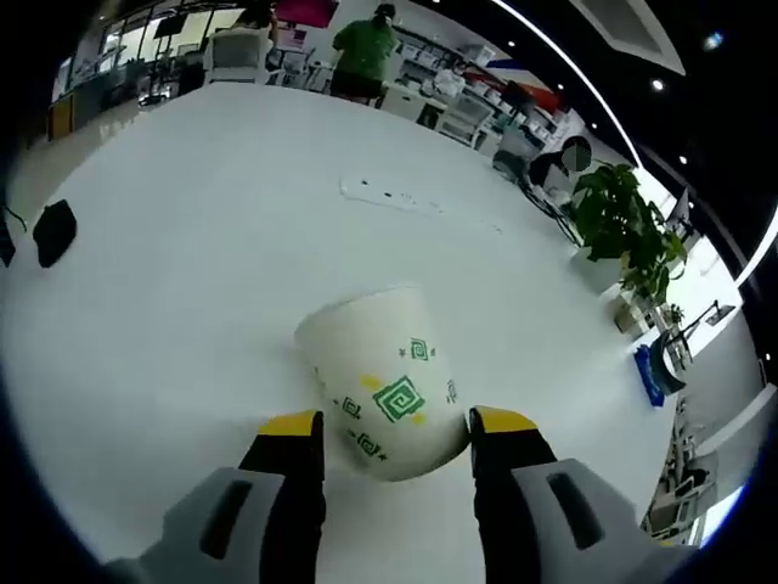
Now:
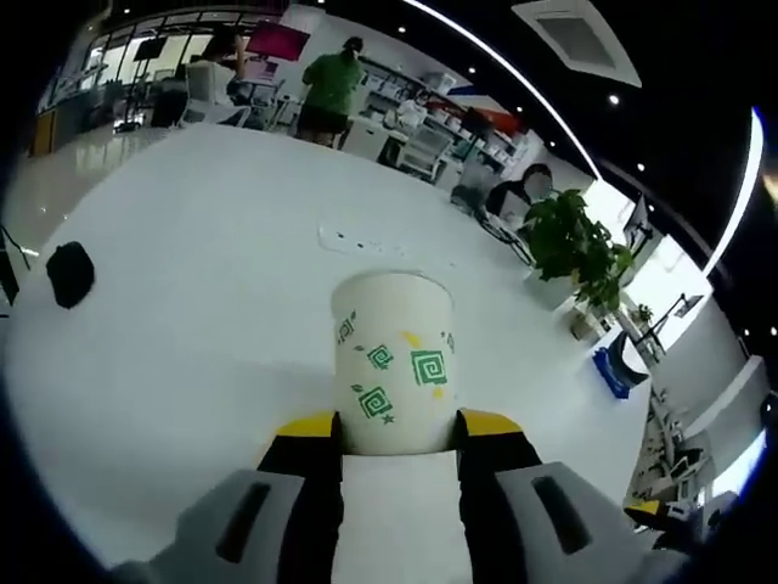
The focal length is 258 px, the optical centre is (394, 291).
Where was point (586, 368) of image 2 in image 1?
[626, 365]
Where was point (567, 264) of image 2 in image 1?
[617, 246]
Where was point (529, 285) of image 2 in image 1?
[576, 263]
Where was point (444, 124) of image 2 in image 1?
[483, 96]
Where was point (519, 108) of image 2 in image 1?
[560, 86]
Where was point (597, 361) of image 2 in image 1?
[638, 360]
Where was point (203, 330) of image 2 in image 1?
[176, 292]
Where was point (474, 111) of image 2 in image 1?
[514, 84]
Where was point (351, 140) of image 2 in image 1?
[387, 104]
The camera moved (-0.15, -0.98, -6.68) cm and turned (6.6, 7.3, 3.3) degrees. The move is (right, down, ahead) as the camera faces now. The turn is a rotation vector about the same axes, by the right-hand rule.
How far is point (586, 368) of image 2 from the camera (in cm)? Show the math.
In image 1: (626, 365)
Lens distortion: too large to triangulate
Depth by eye ~ 48.1 cm
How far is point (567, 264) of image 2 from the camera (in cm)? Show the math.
In image 1: (617, 246)
Lens distortion: too large to triangulate
Depth by eye ~ 55.4 cm
